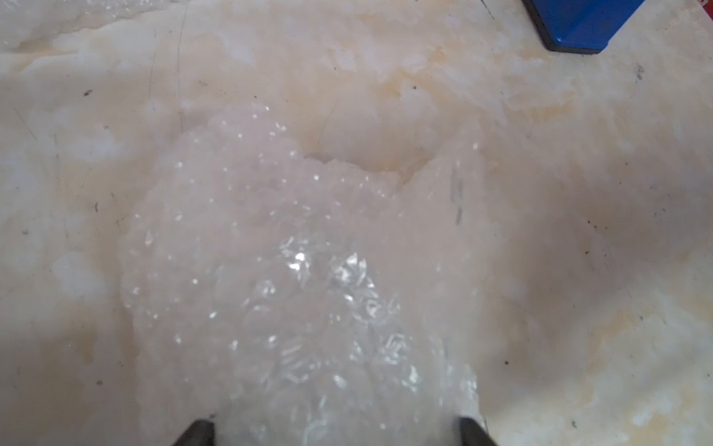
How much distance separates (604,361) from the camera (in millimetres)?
211

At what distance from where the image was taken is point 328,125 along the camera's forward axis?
0.654ft

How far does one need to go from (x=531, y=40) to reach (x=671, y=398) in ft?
0.83

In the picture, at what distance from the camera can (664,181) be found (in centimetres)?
30.0

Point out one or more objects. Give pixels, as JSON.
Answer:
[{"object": "roll", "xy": [301, 306]}]

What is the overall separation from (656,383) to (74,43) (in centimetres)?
35.5

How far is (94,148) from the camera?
15.0cm

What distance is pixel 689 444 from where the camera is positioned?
0.21 m

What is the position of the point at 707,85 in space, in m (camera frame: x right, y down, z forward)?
(0.350, -0.128, 0.392)

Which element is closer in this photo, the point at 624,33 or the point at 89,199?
the point at 89,199

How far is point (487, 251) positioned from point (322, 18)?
167 millimetres

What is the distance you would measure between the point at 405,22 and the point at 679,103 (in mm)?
281

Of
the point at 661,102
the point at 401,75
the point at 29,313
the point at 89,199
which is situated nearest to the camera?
the point at 29,313

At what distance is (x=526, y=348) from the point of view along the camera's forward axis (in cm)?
19.5

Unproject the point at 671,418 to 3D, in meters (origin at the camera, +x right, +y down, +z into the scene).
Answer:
(0.178, 0.104, 0.214)

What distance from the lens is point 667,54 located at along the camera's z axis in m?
0.39

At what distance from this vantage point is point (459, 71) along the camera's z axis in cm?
25.9

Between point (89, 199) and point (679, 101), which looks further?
point (679, 101)
